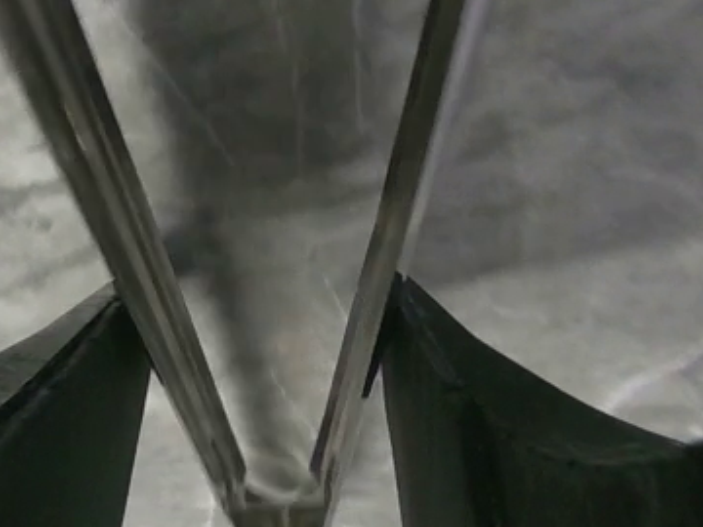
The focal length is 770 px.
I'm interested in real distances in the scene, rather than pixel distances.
Euclidean distance the spot at (65,475) to the spot at (170,188)	5.6 cm
larger camera distance the spot at (98,254) or the spot at (43,118)	the spot at (98,254)
foreground pick, the spot at (170,188) vs the spot at (65,475)	the spot at (65,475)
farther from viewpoint the spot at (178,426) vs the spot at (174,274)	the spot at (178,426)
the spot at (215,444) camera depth	19.5 cm
the spot at (174,274) distance from the spot at (178,426)	6.1 cm
